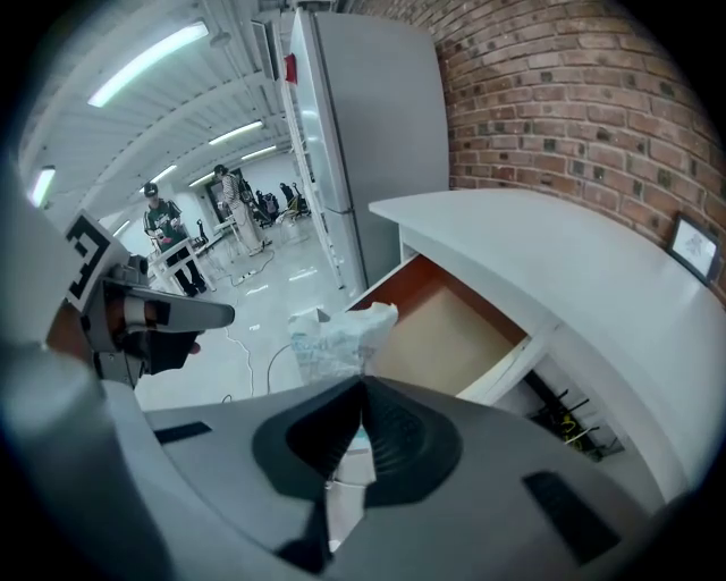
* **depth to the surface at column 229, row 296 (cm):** 165.3
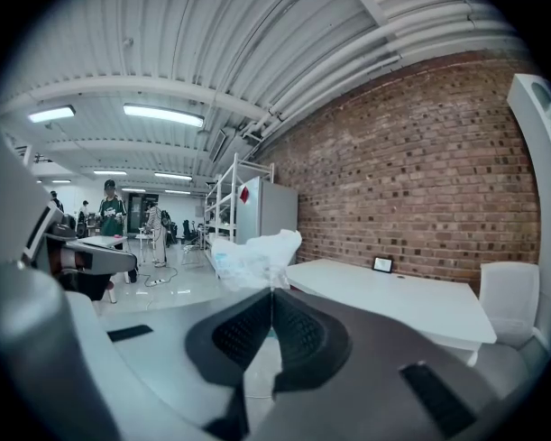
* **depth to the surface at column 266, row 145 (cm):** 238.3
